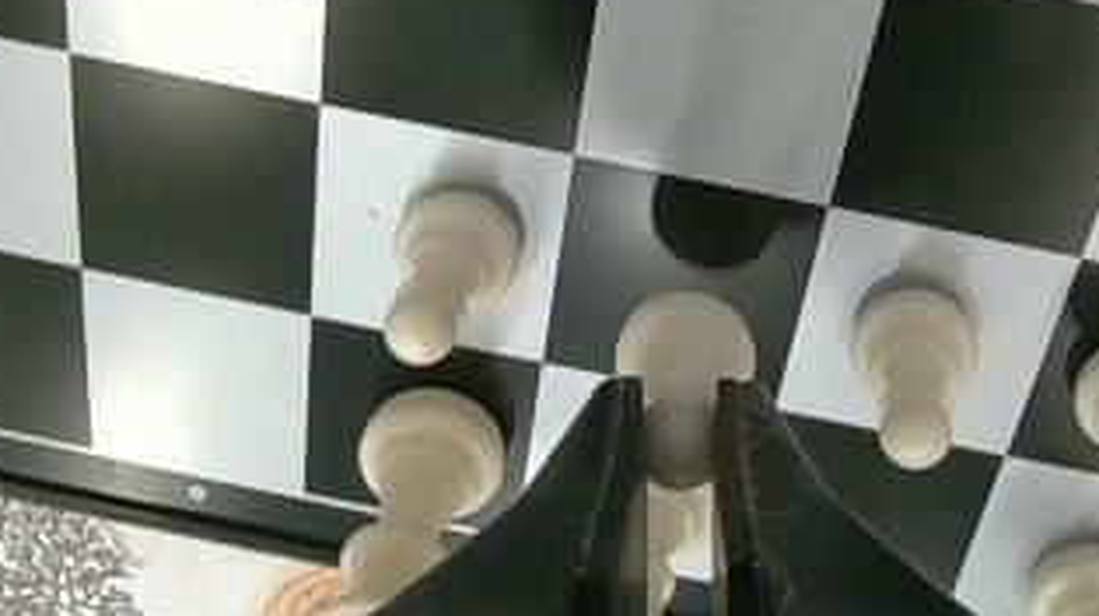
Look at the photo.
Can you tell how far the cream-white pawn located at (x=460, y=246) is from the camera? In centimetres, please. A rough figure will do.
17

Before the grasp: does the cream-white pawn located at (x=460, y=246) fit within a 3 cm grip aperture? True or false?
True.

